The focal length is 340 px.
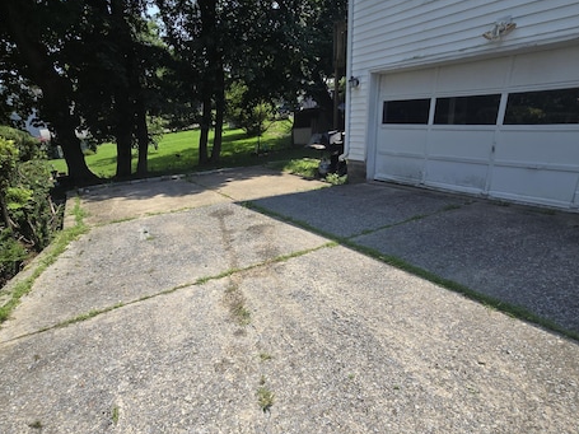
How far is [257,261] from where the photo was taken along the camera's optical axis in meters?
4.18

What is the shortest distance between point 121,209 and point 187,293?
4388 millimetres

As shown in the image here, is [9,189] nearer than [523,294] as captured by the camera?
No

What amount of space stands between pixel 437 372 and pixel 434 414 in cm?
38

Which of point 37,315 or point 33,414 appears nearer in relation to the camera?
point 33,414

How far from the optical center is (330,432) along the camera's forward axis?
1.85m

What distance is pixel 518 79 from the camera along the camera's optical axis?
17.8 ft

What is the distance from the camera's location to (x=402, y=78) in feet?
23.3

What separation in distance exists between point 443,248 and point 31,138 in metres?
8.08

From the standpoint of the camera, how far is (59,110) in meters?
9.87

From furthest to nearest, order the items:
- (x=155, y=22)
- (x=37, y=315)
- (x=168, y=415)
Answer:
(x=155, y=22) > (x=37, y=315) > (x=168, y=415)

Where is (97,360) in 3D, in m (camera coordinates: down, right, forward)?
(1.10, -1.47, 2.50)

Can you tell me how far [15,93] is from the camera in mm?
10988

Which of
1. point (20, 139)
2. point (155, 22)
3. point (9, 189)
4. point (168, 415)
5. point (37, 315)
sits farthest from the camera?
point (155, 22)

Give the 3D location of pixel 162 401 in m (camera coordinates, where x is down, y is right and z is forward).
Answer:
(1.20, -0.82, 2.10)

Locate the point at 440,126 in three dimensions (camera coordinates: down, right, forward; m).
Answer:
(-1.61, 2.77, 6.54)

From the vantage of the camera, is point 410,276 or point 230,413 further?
point 410,276

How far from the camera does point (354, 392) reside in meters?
2.13

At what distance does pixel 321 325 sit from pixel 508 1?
5.35 m

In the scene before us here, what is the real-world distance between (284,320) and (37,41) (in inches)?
404

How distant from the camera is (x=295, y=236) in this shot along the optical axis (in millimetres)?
4996

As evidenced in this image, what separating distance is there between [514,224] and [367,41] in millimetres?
4685

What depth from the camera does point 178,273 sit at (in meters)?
3.97
